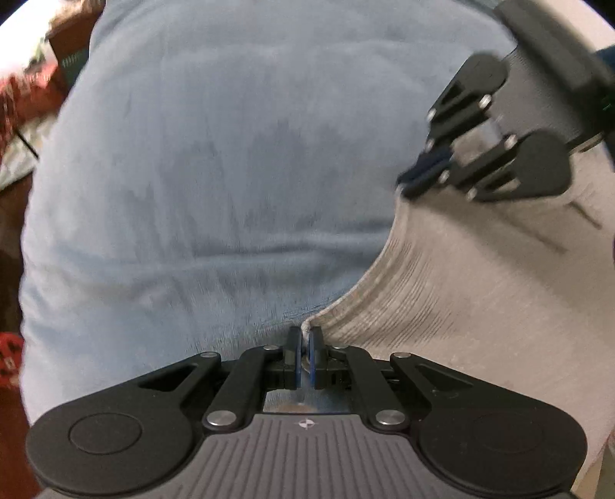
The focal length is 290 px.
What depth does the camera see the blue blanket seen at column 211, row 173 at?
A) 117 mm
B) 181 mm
B
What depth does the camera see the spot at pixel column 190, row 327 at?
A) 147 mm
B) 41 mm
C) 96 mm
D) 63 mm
A
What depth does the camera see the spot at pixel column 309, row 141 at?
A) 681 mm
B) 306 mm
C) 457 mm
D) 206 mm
D
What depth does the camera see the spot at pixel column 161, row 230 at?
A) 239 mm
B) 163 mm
B
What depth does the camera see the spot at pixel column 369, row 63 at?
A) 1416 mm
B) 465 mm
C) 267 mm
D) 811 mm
C
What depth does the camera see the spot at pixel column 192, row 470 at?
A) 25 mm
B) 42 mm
B
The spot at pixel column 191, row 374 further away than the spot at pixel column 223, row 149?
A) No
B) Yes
A
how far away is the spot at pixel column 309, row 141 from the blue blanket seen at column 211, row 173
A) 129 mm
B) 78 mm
B
